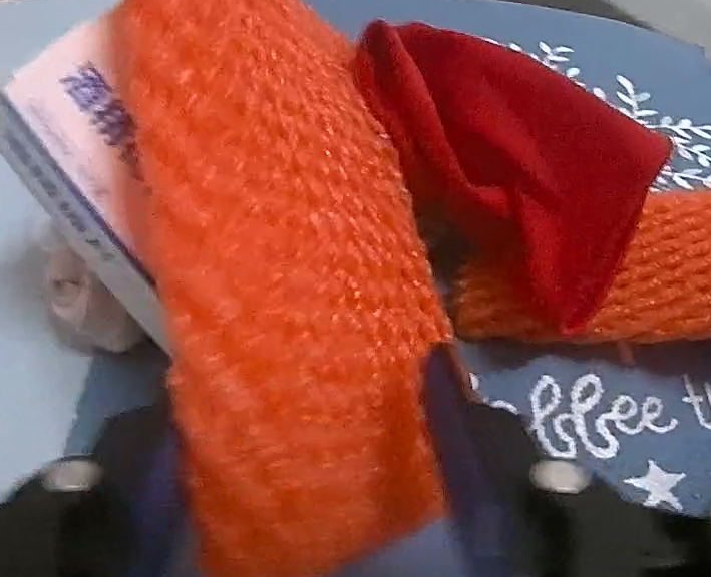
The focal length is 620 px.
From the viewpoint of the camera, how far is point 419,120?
167 mm

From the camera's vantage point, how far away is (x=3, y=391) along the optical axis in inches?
6.58

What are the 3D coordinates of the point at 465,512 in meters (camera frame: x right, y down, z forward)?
(0.016, 0.033, 0.084)

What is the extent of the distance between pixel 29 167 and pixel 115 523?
0.09m

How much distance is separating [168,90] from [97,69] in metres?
0.03

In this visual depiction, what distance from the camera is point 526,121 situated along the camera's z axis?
16.6 centimetres

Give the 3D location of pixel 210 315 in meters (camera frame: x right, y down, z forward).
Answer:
(-0.024, 0.005, 0.100)

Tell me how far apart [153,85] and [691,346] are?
189 millimetres

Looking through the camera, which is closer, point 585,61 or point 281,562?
point 281,562

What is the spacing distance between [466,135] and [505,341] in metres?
0.07

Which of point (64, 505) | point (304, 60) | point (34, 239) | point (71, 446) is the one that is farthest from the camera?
point (34, 239)

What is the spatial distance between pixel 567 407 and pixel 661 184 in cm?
13.6

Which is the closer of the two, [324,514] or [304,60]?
[324,514]

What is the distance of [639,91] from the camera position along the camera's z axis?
31.3 cm

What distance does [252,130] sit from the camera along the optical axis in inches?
4.43

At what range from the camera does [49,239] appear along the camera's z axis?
21.2cm

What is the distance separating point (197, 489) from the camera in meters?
0.10

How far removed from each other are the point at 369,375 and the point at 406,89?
8.6 centimetres

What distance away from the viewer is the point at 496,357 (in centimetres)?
18.9

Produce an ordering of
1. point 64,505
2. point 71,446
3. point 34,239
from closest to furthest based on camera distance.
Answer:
point 64,505 → point 71,446 → point 34,239

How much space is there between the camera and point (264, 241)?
0.355ft

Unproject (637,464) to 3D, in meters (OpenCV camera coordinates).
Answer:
(0.083, 0.054, 0.164)

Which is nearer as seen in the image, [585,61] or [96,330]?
[96,330]
